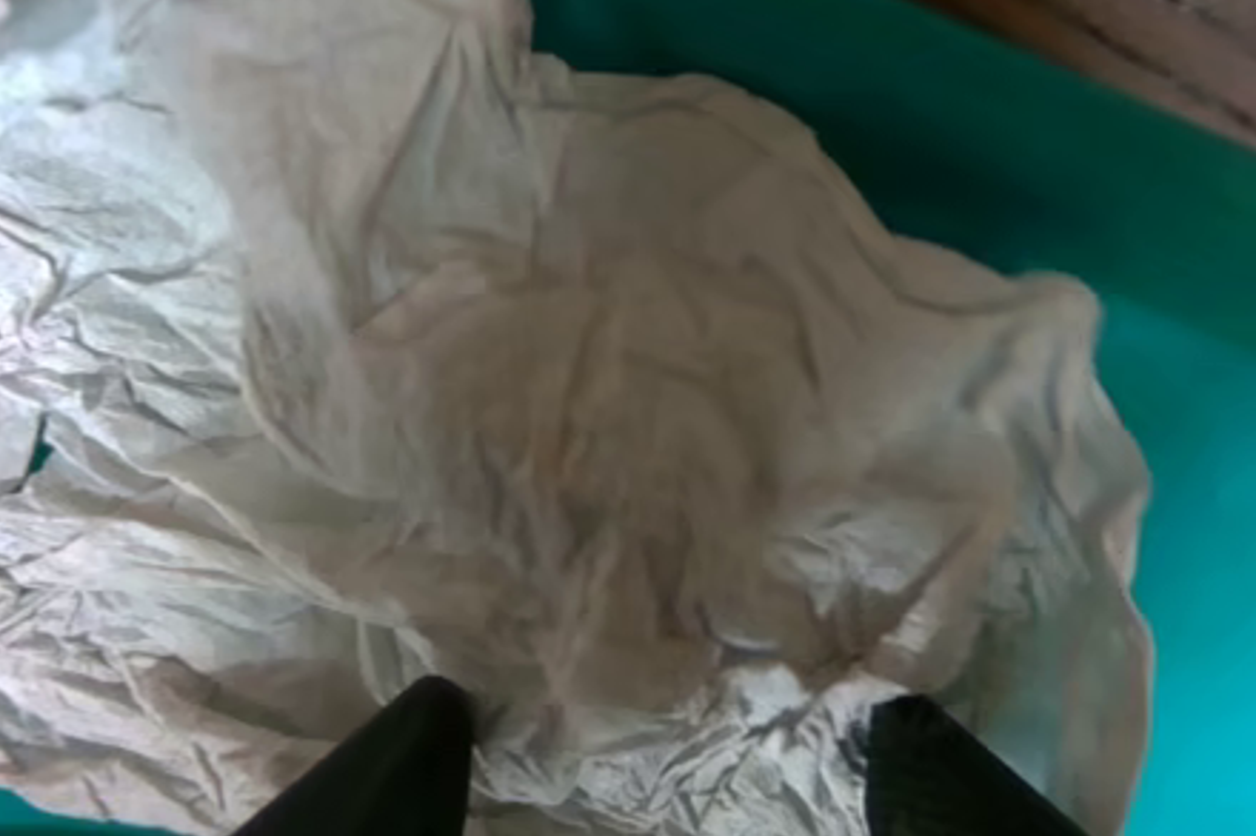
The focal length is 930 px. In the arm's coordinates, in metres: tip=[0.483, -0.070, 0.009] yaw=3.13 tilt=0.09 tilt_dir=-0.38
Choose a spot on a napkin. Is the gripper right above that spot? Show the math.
Napkin: at (555, 372)
Spot straight below the gripper: (662, 727)
Offset right in the image: about -0.009 m
Offset up in the image: about 0.039 m
Image right, in the arm's axes = (cos(yaw), sin(yaw)) = (cos(3.13), sin(3.13)) = (-1.000, 0.012)
Image up, in the arm's axes = (-sin(yaw), cos(yaw)) = (-0.012, -1.000)
Move = offset right * image right + offset up * image up = -0.009 * (-1.000, 0.012) + 0.039 * (-0.012, -1.000) = (0.009, -0.039) m
Goal = tip + move = (0.483, -0.070) + (0.009, -0.039) = (0.492, -0.109) m
Length of the move = sqrt(0.009^2 + (-0.039)^2) = 0.040 m
Lined up (within 0.02 m)? 0.040 >= 0.02, so no
